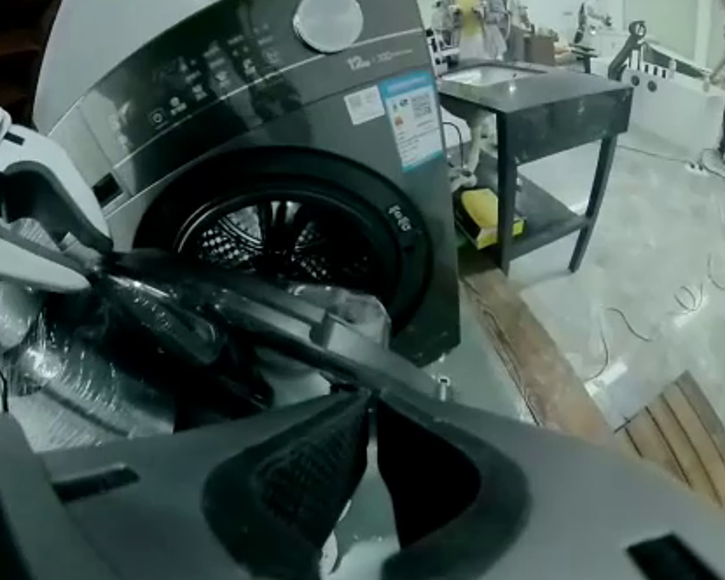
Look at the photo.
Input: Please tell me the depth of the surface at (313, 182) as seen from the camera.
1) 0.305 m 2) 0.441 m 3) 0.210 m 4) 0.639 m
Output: 1
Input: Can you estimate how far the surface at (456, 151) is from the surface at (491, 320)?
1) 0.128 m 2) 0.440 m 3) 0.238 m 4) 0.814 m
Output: 4
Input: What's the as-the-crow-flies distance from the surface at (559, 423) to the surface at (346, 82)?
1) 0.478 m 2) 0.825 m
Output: 2
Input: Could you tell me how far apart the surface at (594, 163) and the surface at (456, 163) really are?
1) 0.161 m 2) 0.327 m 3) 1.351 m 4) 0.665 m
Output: 3
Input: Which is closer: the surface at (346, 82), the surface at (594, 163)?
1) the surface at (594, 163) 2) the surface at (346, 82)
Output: 2
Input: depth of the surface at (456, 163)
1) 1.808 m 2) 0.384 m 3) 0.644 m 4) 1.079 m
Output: 4
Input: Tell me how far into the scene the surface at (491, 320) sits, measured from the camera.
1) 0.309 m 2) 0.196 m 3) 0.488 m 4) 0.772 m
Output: 4
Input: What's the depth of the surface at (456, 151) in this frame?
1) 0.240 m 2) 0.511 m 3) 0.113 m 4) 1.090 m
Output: 4
